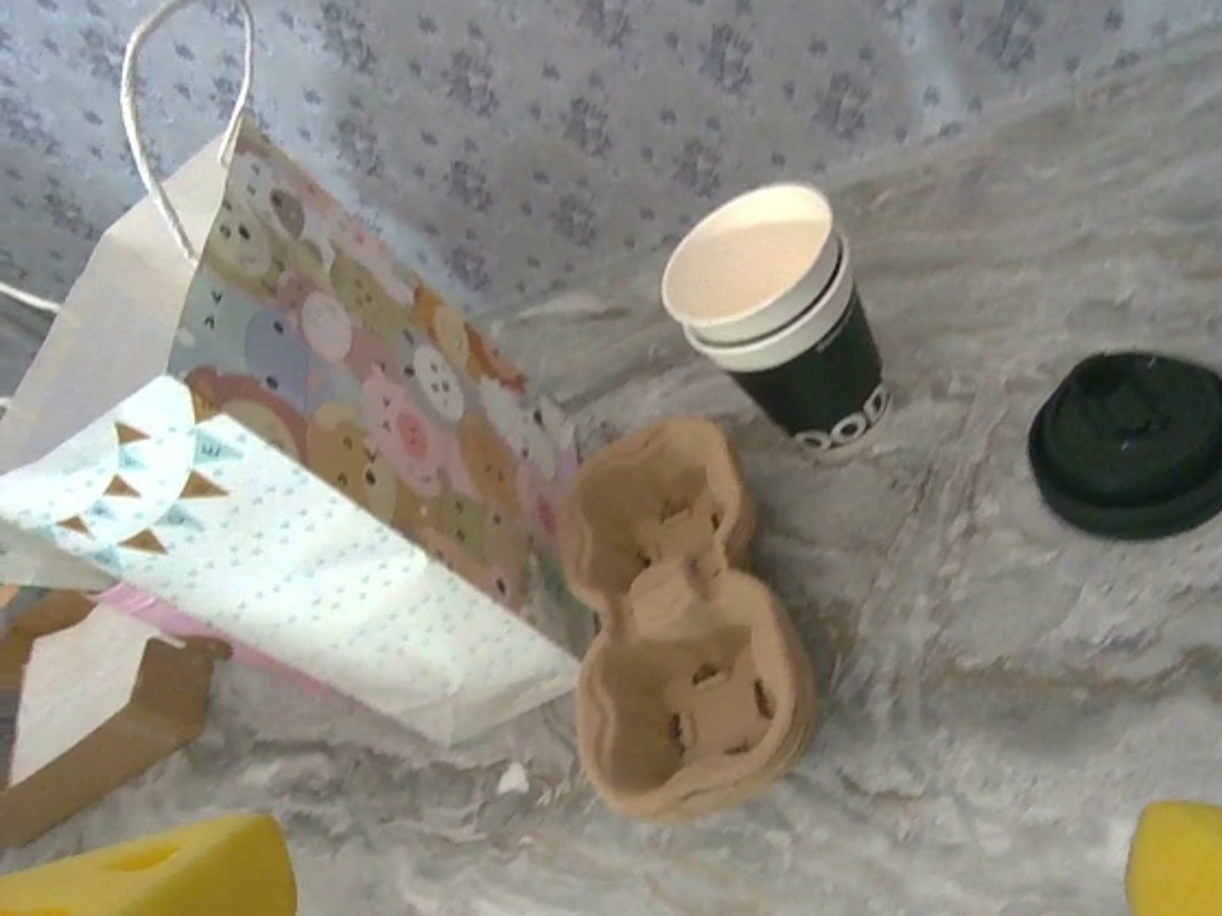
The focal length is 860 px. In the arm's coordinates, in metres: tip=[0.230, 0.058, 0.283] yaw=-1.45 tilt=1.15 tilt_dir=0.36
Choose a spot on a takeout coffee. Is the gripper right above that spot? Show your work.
Takeout coffee: pixel (748, 243)
Where the gripper would land: below the picture
Offset right in the picture: about -0.053 m
Offset up in the picture: about 0.342 m
Picture right, in the arm's axes = (cos(yaw), sin(yaw)) = (cos(-1.45), sin(-1.45)) = (0.121, -0.993)
Picture up, in the arm's axes = (-sin(yaw), cos(yaw)) = (0.993, 0.121)
Move = offset right * picture right + offset up * picture up = -0.053 * (0.121, -0.993) + 0.342 * (0.993, 0.121) = (0.333, 0.094) m
Target = tip + move = (0.230, 0.058) + (0.333, 0.094) = (0.563, 0.152) m
Distance to move = sqrt(0.333^2 + 0.094^2) = 0.346 m
Lined up (within 0.02 m)? 0.346 >= 0.02, so no
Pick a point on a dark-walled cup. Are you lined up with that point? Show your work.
Dark-walled cup: pixel (820, 383)
Where the gripper would land: below the picture
Offset right in the picture: about -0.041 m
Offset up in the picture: about 0.279 m
Picture right, in the arm's axes = (cos(yaw), sin(yaw)) = (cos(-1.45), sin(-1.45)) = (0.121, -0.993)
Picture up, in the arm's axes = (-sin(yaw), cos(yaw)) = (0.993, 0.121)
Move = offset right * picture right + offset up * picture up = -0.041 * (0.121, -0.993) + 0.279 * (0.993, 0.121) = (0.272, 0.074) m
Target = tip + move = (0.230, 0.058) + (0.272, 0.074) = (0.502, 0.132) m
Distance to move = sqrt(0.272^2 + 0.074^2) = 0.282 m
Lined up (within 0.02 m)? 0.282 >= 0.02, so no
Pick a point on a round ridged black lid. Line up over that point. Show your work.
Round ridged black lid: pixel (1137, 444)
Where the gripper would land: below the picture
Offset right in the picture: about 0.081 m
Offset up in the picture: about 0.215 m
Picture right, in the arm's axes = (cos(yaw), sin(yaw)) = (cos(-1.45), sin(-1.45)) = (0.121, -0.993)
Picture up, in the arm's axes = (-sin(yaw), cos(yaw)) = (0.993, 0.121)
Move = offset right * picture right + offset up * picture up = 0.081 * (0.121, -0.993) + 0.215 * (0.993, 0.121) = (0.223, -0.054) m
Target = tip + move = (0.230, 0.058) + (0.223, -0.054) = (0.453, 0.004) m
Distance to move = sqrt(0.223^2 + (-0.054)^2) = 0.229 m
Lined up before moving (within 0.02 m)? 0.229 >= 0.02, so no
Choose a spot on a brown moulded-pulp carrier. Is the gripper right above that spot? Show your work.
Brown moulded-pulp carrier: pixel (683, 624)
Where the gripper would land: below the picture
Offset right in the picture: about -0.129 m
Offset up in the picture: about 0.181 m
Picture right, in the arm's axes = (cos(yaw), sin(yaw)) = (cos(-1.45), sin(-1.45)) = (0.121, -0.993)
Picture up, in the arm's axes = (-sin(yaw), cos(yaw)) = (0.993, 0.121)
Move = offset right * picture right + offset up * picture up = -0.129 * (0.121, -0.993) + 0.181 * (0.993, 0.121) = (0.164, 0.150) m
Target = tip + move = (0.230, 0.058) + (0.164, 0.150) = (0.394, 0.208) m
Distance to move = sqrt(0.164^2 + 0.150^2) = 0.222 m
Lined up (within 0.02 m)? 0.222 >= 0.02, so no
